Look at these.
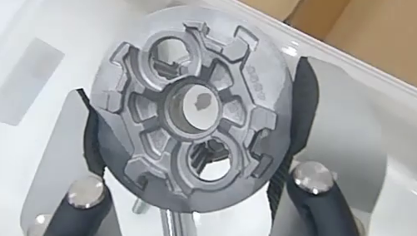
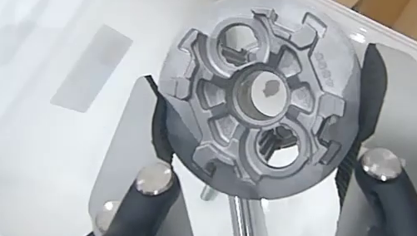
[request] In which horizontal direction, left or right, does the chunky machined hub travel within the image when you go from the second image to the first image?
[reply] Left.
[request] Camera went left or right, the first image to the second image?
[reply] Left.
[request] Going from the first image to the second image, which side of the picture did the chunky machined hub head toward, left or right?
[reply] Right.
